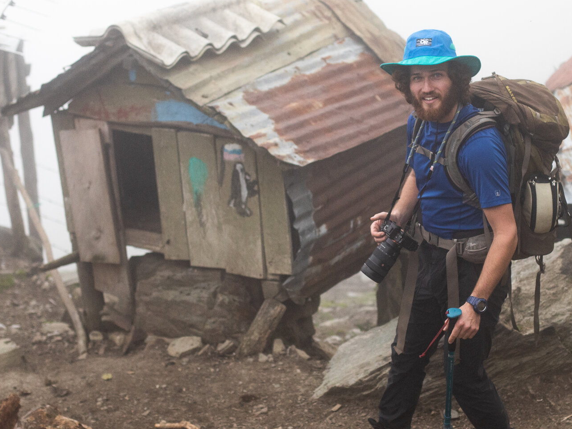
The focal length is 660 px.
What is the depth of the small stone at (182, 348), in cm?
685.9
